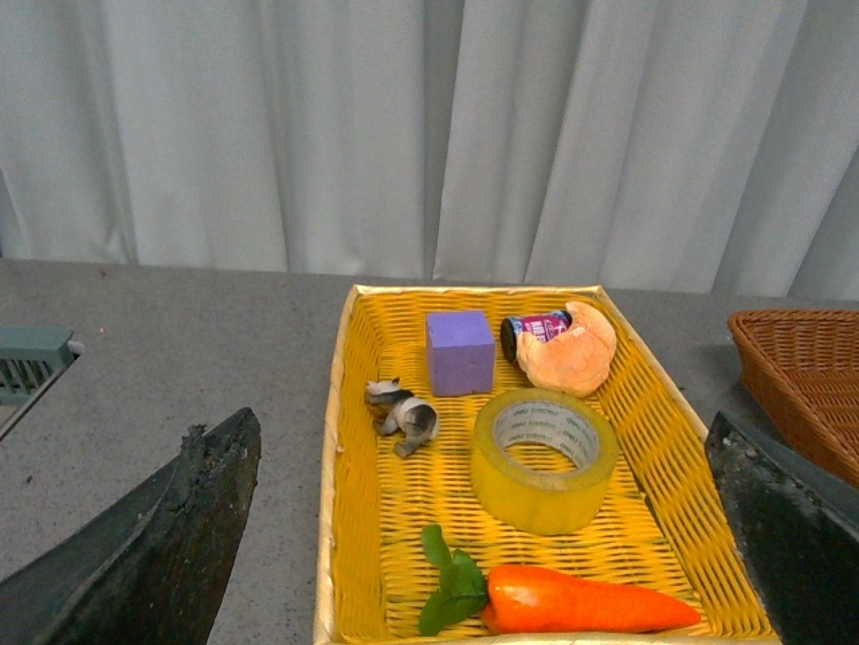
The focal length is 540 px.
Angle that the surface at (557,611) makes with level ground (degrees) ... 35
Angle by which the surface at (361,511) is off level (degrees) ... 65
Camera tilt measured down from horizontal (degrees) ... 33
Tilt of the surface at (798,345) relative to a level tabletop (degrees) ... 66
